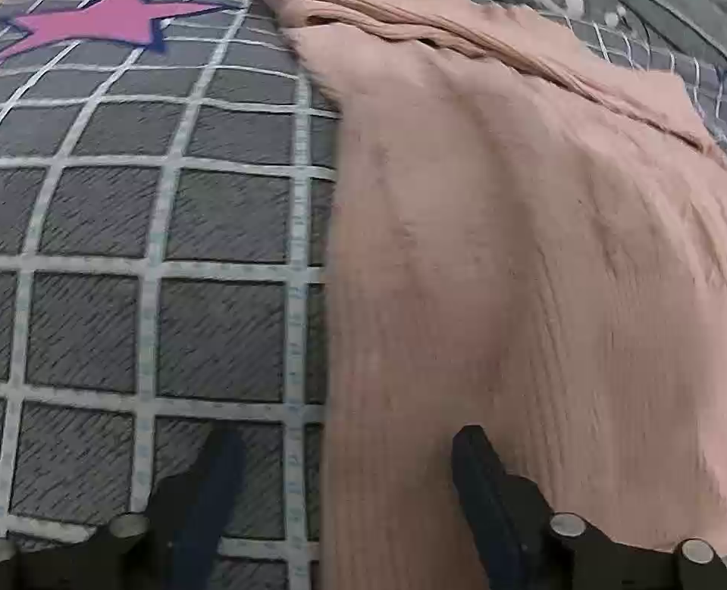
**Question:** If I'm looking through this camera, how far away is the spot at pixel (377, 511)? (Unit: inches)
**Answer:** It's 4.2 in away.

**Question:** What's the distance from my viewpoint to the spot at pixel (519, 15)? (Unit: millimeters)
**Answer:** I'd estimate 396 mm.

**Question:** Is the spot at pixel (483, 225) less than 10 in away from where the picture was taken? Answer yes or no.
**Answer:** yes

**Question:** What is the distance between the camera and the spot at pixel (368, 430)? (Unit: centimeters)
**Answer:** Around 11.4 cm.

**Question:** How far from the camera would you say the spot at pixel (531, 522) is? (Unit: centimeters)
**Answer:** It's about 7.8 cm away.

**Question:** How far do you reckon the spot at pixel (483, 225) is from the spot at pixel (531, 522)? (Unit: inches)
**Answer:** ~3.6 in

